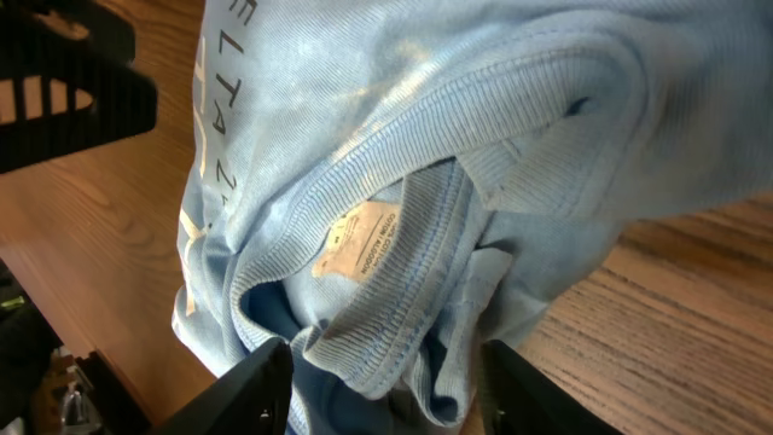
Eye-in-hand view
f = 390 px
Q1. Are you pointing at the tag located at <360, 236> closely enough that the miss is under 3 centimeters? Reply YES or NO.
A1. YES

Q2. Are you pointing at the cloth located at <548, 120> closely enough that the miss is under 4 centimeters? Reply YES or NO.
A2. NO

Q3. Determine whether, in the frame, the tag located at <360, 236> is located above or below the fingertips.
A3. In the frame, the tag located at <360, 236> is above the fingertips.

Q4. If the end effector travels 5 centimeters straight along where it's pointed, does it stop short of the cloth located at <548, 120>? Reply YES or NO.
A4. NO

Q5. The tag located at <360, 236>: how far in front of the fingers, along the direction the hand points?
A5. Along where the gripper points, the separation between its tips and the tag located at <360, 236> is 36 millimeters.

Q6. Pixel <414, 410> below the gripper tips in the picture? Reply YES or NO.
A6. YES.

